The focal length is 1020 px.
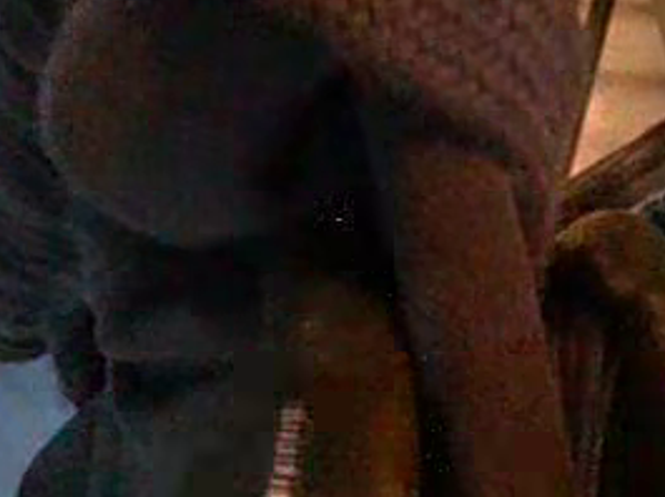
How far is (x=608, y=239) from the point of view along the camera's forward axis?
0.274ft

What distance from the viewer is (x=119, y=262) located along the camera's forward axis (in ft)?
0.345

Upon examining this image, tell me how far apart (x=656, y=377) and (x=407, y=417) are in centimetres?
1.8

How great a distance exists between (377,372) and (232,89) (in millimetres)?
25

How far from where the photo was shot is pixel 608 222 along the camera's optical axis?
8.7 cm

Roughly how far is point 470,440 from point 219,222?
0.032 m

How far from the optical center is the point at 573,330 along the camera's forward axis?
0.081m

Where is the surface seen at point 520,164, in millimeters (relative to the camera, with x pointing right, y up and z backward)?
(14, 6, -73)

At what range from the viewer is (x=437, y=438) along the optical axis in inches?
2.73

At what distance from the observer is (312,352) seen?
68mm

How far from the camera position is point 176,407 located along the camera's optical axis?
11.7 centimetres

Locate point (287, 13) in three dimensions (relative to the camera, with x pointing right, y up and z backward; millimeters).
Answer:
(-3, 16, -68)

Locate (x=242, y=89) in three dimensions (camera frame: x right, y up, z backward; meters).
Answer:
(-0.007, 0.012, -0.077)

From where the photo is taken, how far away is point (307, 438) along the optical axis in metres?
0.062

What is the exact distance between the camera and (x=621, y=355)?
75 mm

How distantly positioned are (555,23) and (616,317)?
22 millimetres
